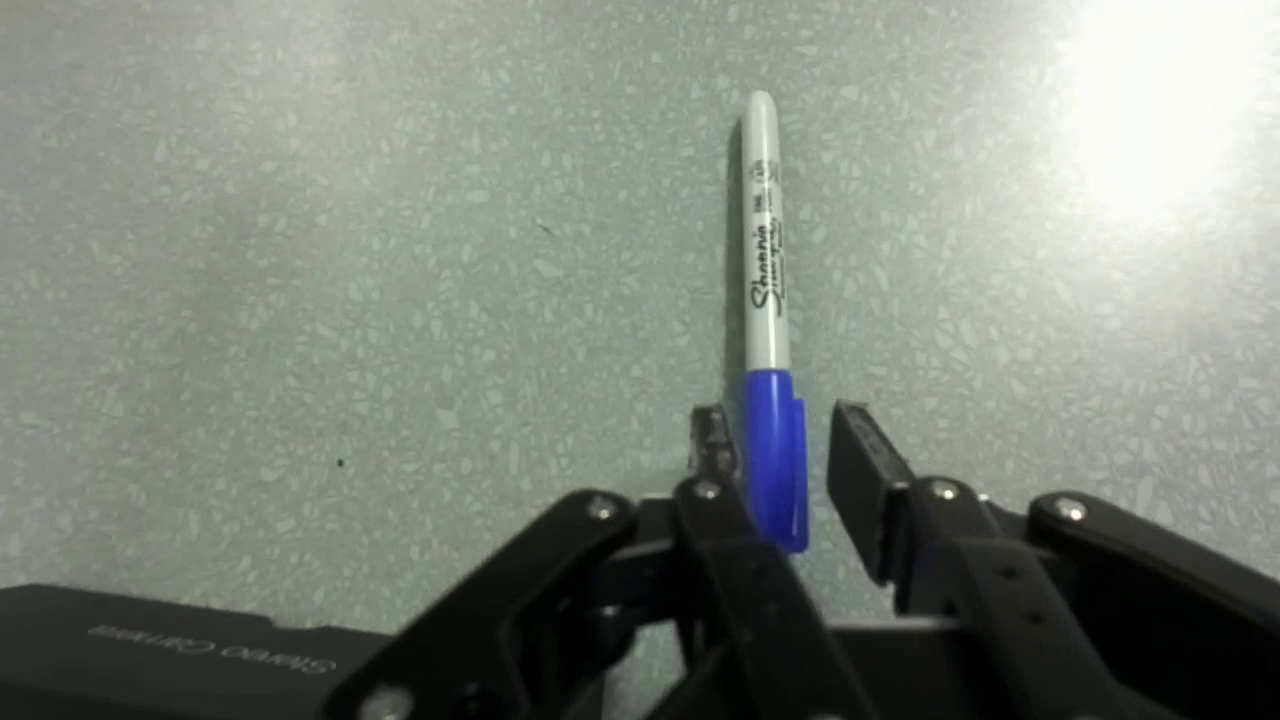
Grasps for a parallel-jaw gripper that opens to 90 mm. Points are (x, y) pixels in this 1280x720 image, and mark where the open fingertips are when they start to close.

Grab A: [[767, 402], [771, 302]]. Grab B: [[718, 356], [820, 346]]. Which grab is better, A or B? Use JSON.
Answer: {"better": "B", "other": "finger_hits_object"}

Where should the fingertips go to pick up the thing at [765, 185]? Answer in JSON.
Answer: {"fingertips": [[708, 243], [822, 234]]}

